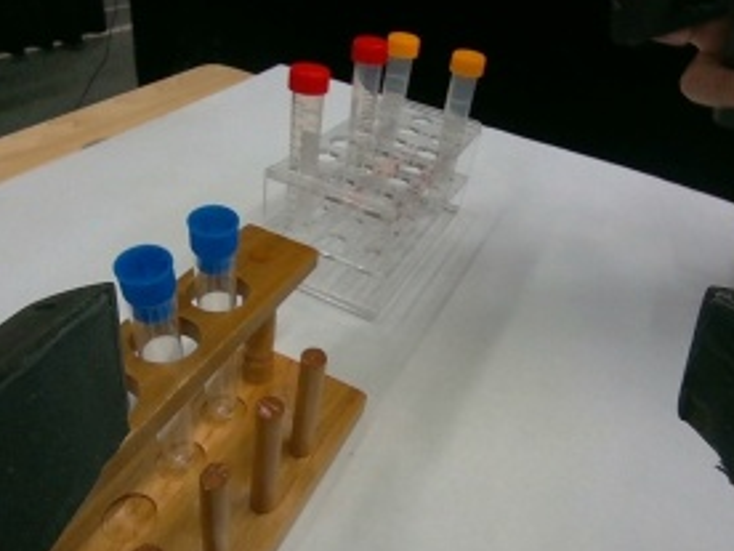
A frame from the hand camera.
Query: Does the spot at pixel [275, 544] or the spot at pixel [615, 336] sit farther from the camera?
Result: the spot at pixel [615, 336]
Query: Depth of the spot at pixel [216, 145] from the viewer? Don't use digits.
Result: four hundred eighty-nine millimetres
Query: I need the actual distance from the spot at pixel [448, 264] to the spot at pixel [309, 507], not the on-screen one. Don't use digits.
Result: two hundred three millimetres
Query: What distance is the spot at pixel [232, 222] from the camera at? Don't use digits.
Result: one hundred eighty-five millimetres
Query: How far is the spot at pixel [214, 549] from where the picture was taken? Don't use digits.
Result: one hundred eighty-two millimetres
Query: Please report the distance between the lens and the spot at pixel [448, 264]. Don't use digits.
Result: three hundred ninety-five millimetres
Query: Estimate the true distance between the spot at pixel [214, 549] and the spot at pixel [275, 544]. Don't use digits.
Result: thirty-seven millimetres
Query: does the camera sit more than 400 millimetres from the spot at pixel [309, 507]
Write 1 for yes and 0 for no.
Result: 0
